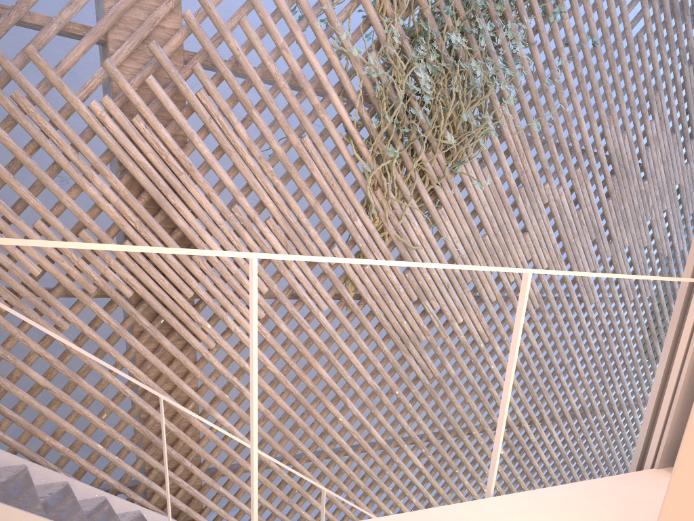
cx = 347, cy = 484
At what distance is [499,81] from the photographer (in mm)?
2490

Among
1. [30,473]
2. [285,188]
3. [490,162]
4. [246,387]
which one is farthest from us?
[490,162]

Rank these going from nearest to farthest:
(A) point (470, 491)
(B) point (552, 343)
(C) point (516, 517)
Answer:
(C) point (516, 517) < (A) point (470, 491) < (B) point (552, 343)

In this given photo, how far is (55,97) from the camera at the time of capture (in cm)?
289

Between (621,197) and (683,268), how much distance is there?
3.54 ft

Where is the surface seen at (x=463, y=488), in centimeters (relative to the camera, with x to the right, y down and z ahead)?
(74, 2, 353)

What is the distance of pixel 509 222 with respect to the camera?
287cm

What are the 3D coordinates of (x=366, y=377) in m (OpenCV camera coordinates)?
(0.10, -0.52, 2.72)

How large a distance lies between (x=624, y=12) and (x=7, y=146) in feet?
9.81

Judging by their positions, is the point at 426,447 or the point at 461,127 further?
the point at 426,447

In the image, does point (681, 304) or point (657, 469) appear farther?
point (657, 469)

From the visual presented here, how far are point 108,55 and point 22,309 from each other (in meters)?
0.86

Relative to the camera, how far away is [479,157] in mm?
4111

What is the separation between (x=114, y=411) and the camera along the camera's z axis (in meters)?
2.12

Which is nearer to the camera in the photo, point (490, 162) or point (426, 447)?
point (490, 162)

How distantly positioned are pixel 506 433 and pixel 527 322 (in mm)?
667

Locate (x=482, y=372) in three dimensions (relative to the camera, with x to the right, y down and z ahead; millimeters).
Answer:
(765, -638, 3154)

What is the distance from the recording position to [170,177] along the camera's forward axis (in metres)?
1.94

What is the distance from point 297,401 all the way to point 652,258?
2.70m

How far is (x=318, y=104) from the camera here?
213 cm

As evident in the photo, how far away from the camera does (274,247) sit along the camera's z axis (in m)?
2.24

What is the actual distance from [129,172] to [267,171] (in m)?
0.50

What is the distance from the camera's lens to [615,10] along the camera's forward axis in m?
2.76
